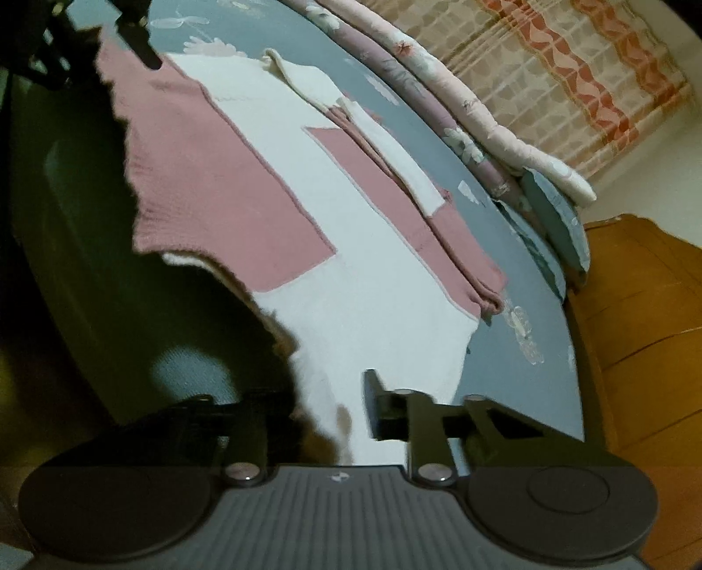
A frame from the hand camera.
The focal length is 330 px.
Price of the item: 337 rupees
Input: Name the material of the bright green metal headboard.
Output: It's brown and looks wooden, not green metal.
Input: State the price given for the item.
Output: The price given is 337 rupees.
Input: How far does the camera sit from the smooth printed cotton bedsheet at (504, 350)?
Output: 38cm
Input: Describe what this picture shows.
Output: A gripper's dark jaws are in front of a pink and white garment laid out on a bed with a floral blue-grey sheet, with rolled-up bedding, a wooden headboard and a patterned curtain behind.
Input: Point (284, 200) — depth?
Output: 24cm
